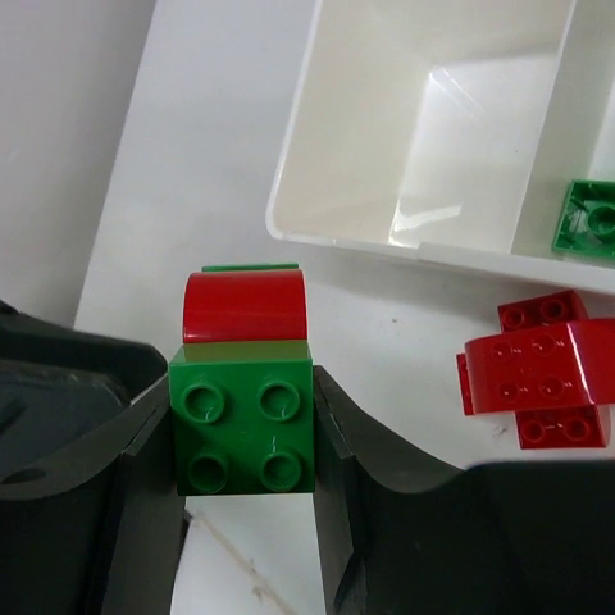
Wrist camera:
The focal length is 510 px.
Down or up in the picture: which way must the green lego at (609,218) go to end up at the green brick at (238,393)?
down

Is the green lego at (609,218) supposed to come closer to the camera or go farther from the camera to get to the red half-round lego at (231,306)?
closer

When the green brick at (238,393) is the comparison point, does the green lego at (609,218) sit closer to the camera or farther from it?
farther

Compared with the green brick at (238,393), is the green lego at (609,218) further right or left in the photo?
right

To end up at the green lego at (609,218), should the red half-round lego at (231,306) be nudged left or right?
right

